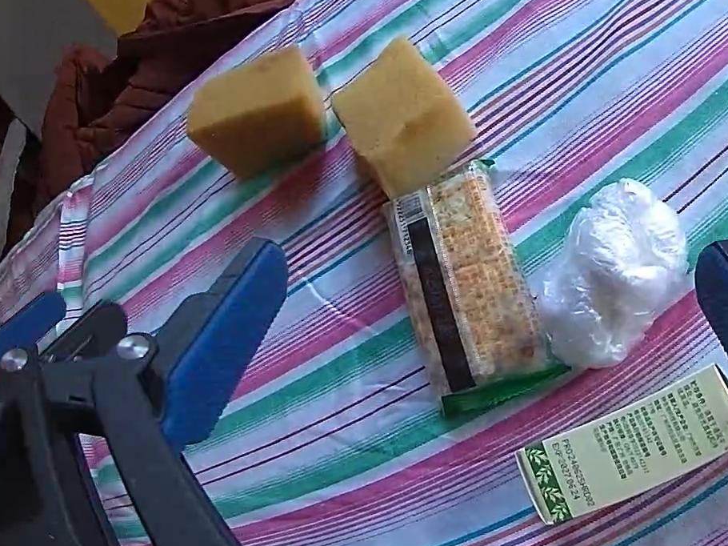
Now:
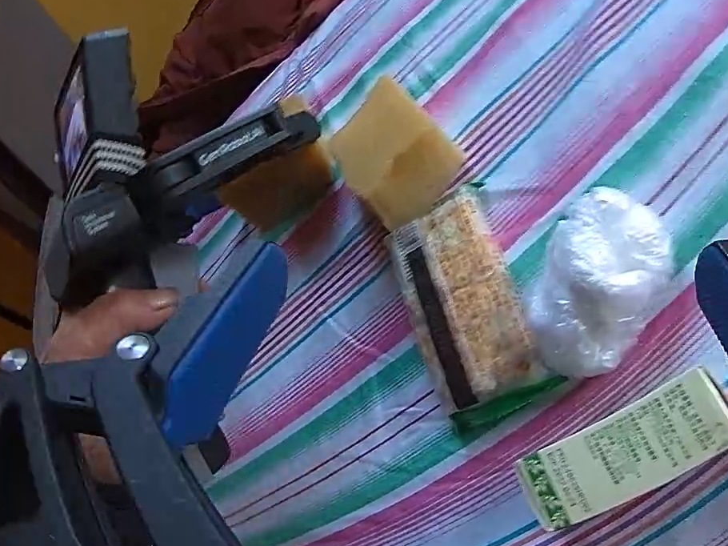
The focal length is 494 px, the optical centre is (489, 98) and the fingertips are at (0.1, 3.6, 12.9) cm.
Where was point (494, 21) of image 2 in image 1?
[516, 2]
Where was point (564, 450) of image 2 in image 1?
[570, 441]
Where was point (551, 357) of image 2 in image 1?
[560, 345]
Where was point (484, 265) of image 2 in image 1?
[492, 244]
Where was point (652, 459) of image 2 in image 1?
[662, 454]
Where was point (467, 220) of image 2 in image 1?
[477, 197]
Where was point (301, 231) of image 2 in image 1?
[284, 187]
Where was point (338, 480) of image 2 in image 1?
[302, 456]
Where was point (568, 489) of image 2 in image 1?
[572, 481]
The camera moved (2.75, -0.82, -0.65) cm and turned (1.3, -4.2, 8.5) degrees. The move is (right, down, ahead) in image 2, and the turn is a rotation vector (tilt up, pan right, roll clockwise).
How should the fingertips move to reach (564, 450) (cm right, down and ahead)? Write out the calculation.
Same point in image 1: (570, 441)
Lens distortion: too large to triangulate
Depth ~ 13.1 cm
Right of the camera ~ 2.5 cm
Down from the camera ~ 11.6 cm
Offset = (right, down, depth) - fingertips = (2.5, 11.6, 13.1) - (0.1, 3.6, 12.9) = (2.4, 8.0, 0.2) cm
Would the fingertips close on that exact spot? no
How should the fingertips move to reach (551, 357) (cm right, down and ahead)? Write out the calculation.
Same point in image 1: (560, 345)
Lens distortion: large, but it has little effect on this depth
Without the rotation = (560, 345) rotated by (-1.3, 4.2, -8.5) degrees = (636, 347)
Shift in x = 636 - 551 = 85 px
Pixels from centre = 636 - 489 = 147 px
Depth = (focal length * move right - pixels from centre * move ahead) / shift = (494 * 2.75 - 147 * (-0.65)) / 85 = (1358.5 - (-95.55)) / 85 = 1454.05 / 85 = 17.1 cm
Right of the camera ~ 2.4 cm
Down from the camera ~ 10.0 cm
Offset = (right, down, depth) - fingertips = (2.4, 10.0, 17.1) - (0.1, 3.6, 12.9) = (2.3, 6.4, 4.2) cm
Would the fingertips close on that exact spot? no
